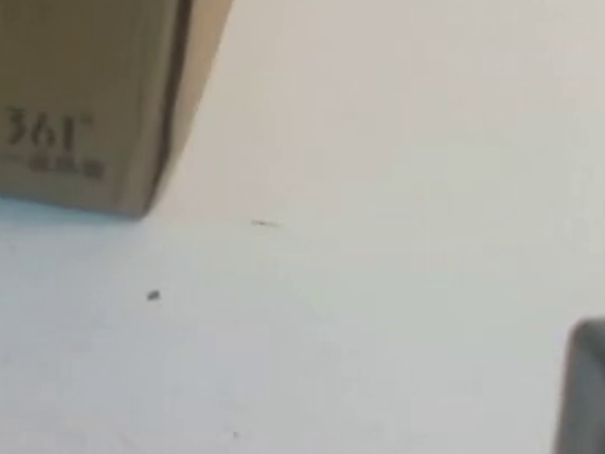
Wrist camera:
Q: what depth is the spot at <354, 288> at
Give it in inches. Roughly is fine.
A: Roughly 16 in from the viewpoint.
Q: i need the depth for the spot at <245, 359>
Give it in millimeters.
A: It's 367 mm away.
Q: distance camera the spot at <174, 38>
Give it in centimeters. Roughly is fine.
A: The depth is 36 cm.
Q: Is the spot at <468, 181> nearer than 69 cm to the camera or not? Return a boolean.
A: true
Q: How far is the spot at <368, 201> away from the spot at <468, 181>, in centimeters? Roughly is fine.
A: Estimated: 4 cm.
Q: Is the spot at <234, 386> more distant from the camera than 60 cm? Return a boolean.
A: false
